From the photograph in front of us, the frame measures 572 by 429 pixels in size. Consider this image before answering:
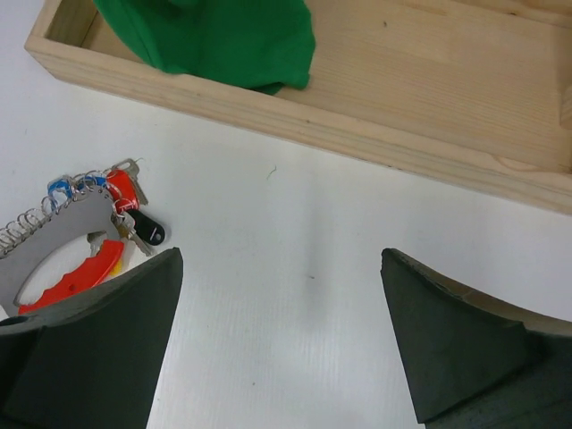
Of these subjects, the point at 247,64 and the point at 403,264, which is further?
the point at 247,64

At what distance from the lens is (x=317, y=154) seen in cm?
35.8

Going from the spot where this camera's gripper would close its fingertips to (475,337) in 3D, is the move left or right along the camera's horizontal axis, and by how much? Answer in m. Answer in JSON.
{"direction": "right", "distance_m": 0.044}

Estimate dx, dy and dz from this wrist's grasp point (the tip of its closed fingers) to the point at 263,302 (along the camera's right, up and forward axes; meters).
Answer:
(-0.019, -0.064, 0.175)

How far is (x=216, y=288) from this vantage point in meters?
0.33

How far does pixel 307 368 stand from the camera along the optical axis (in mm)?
313

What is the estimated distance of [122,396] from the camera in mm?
95

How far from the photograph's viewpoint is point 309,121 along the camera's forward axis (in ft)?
1.02

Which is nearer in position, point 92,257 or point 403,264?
point 403,264

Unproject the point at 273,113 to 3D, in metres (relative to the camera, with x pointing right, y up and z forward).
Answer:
(-0.011, 0.091, 0.313)

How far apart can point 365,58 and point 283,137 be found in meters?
0.13

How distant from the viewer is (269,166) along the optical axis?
1.159ft

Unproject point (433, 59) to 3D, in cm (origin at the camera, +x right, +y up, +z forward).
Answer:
(16.3, 17.2, 38.0)

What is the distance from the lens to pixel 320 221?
34.3 centimetres

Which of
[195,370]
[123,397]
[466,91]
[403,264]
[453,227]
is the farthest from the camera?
[466,91]

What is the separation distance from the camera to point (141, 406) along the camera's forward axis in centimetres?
10.7

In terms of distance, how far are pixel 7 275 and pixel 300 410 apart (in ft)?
0.97

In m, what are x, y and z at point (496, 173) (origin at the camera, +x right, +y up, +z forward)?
(0.189, 0.037, 0.310)

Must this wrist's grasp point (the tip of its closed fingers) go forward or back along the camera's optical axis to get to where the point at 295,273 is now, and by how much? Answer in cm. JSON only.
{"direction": "forward", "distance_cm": 18.1}

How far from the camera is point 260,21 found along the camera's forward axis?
1.199 ft

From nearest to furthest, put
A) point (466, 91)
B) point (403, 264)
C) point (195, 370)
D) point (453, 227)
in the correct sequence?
point (403, 264) < point (195, 370) < point (453, 227) < point (466, 91)

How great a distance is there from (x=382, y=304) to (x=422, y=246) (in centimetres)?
6.9

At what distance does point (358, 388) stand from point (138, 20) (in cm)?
35.3

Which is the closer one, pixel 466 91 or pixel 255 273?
pixel 255 273

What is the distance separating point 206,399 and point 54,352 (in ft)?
0.90

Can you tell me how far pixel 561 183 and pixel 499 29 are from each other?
0.666 ft

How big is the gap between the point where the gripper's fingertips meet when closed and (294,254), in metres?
0.19
